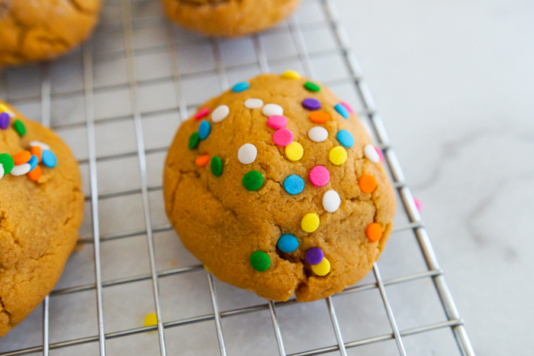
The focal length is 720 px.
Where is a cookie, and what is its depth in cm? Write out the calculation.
Position in the image: (280, 189)
Opposite edges: (191, 118), (371, 267)
Span in the image = √((371 − 191)² + (267 − 118)²) = 234 px
Physical span ≈ 6.1 cm
Depth = focal length × physical span ÷ span in the image = 720 × 6.1 ÷ 234 = 18.8 cm
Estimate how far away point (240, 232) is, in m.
0.185
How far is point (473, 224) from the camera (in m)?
0.216
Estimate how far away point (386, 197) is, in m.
0.191
